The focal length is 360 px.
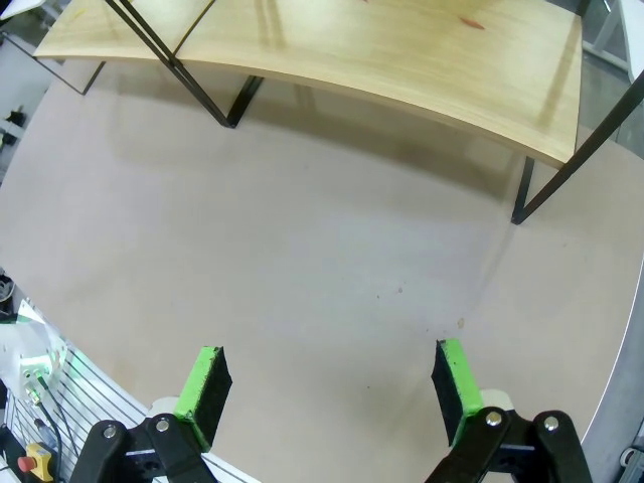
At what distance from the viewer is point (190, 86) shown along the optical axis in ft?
1.25

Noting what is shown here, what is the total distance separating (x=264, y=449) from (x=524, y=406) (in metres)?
0.31

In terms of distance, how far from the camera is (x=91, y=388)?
2.042 ft

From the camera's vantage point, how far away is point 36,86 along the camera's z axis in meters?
1.98

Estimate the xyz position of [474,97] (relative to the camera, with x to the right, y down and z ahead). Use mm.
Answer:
(122, -122, 255)

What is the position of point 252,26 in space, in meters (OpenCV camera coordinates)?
(-0.071, -0.228, 0.318)

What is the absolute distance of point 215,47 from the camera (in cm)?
32.2

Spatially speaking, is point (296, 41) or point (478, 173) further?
point (478, 173)

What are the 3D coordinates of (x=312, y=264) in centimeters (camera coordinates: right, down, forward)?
(-1.1, 1.7, 42.5)

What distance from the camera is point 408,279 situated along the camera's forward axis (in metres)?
0.40

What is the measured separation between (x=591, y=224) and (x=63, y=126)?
92.3 cm

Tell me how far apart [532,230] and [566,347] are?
14.4 cm

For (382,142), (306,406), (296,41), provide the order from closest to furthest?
(296,41)
(306,406)
(382,142)

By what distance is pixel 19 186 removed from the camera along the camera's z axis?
592 mm

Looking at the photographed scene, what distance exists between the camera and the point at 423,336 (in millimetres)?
385

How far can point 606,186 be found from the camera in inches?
14.27

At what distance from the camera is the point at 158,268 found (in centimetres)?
47.0

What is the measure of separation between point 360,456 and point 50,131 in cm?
83.0

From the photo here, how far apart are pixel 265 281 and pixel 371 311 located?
0.13 m

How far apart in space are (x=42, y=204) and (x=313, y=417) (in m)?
0.63

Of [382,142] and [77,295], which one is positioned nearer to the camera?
[382,142]

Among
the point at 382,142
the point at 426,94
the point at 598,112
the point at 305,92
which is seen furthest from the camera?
the point at 598,112
